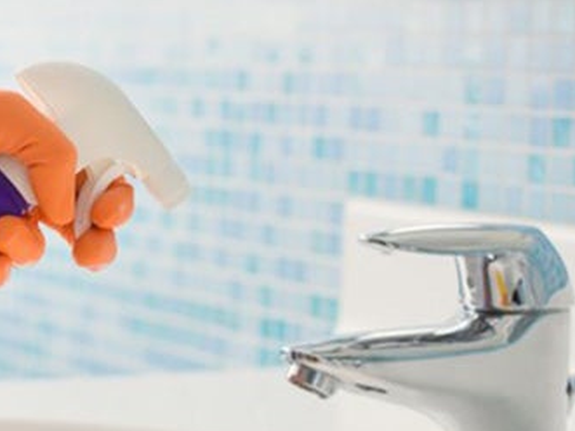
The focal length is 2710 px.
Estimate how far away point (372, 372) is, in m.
1.209
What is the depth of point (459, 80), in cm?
146.7
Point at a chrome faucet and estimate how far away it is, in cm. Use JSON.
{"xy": [471, 350], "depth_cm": 120.3}
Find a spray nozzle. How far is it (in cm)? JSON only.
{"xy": [103, 134], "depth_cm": 117.4}
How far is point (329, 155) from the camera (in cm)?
158.9
